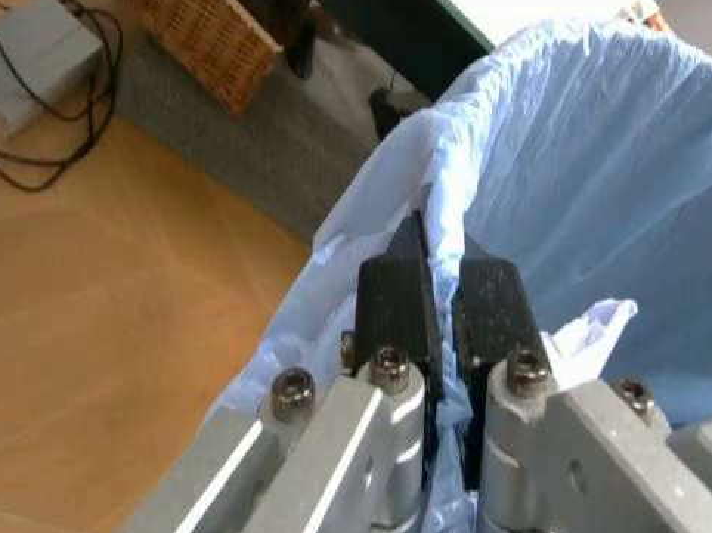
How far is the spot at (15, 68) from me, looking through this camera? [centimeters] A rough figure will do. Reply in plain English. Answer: The spot at (15, 68) appears at a camera distance of 88 centimeters.
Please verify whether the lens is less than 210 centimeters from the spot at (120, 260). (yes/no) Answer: yes
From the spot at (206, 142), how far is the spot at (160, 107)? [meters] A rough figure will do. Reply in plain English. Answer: The estimated distance from the spot at (160, 107) to the spot at (206, 142) is 0.10 meters.
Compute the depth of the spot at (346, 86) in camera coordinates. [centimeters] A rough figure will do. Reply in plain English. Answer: From the viewpoint of this photo, the spot at (346, 86) is 137 centimeters away.
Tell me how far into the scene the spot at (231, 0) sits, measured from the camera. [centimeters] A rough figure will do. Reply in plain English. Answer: Relative to the camera, the spot at (231, 0) sits at a depth of 92 centimeters.
